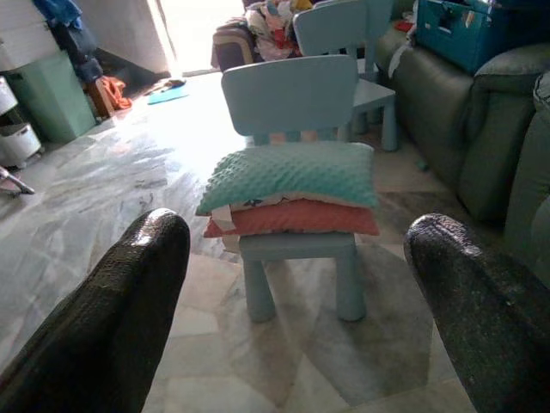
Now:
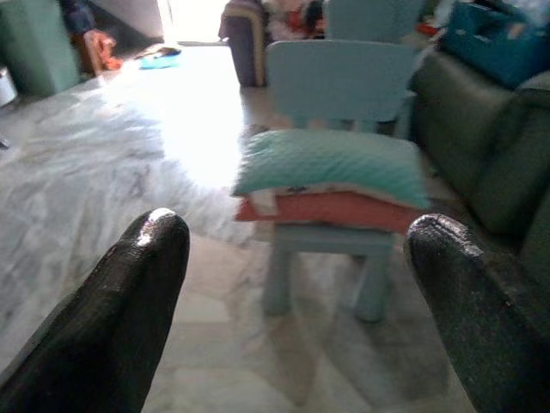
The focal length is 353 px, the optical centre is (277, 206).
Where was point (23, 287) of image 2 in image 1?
[42, 316]
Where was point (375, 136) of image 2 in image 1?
[325, 143]
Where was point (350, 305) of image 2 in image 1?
[332, 306]
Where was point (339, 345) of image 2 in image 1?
[320, 346]
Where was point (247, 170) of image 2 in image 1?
[207, 191]
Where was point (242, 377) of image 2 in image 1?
[228, 383]
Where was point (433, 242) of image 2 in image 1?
on the gripper
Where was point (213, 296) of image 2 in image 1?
[205, 309]
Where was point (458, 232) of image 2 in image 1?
on the gripper
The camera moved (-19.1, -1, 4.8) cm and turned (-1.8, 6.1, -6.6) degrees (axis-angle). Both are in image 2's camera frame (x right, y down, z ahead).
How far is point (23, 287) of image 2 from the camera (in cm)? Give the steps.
In image 1: (42, 316)
Lens distortion: small
Without the rotation = (42, 316) rotated by (1.8, -6.1, 6.6) degrees = (-26, 281)
Disparity in x = -26 - 23 = -49 px
Pixels from centre = -26 - 277 = -303 px
Depth = (focal length · move right - pixels from centre · move ahead) / disparity = (353 · (-19.1) - (-303) · 4.8) / (-49) = (-6742.3 - (-1454.4)) / (-49) = -5287.9 / (-49) = 107.9 cm
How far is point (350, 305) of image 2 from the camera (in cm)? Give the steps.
In image 1: (332, 306)
Lens distortion: small
Without the rotation = (332, 306) rotated by (1.8, -6.1, 6.6) degrees = (283, 297)
Disparity in x = 283 - 350 = -67 px
Pixels from centre = 283 - 277 = 6 px
Depth = (focal length · move right - pixels from centre · move ahead) / disparity = (353 · (-19.1) - 6 · 4.8) / (-67) = (-6742.3 - 28.8) / (-67) = -6771.1 / (-67) = 101.1 cm
